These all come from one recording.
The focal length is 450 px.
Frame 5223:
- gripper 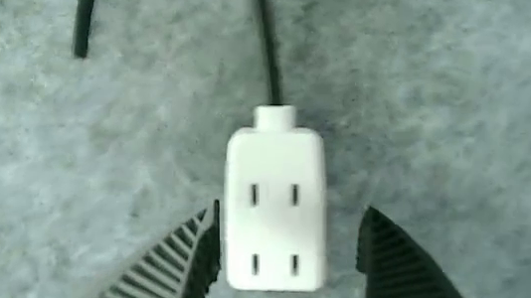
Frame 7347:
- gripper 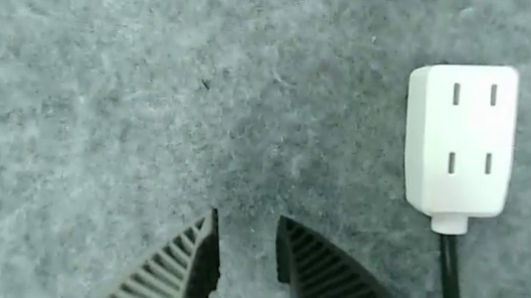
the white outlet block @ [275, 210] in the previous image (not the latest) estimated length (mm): 51
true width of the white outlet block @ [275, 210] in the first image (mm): 28
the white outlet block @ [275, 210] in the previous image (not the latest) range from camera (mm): 123
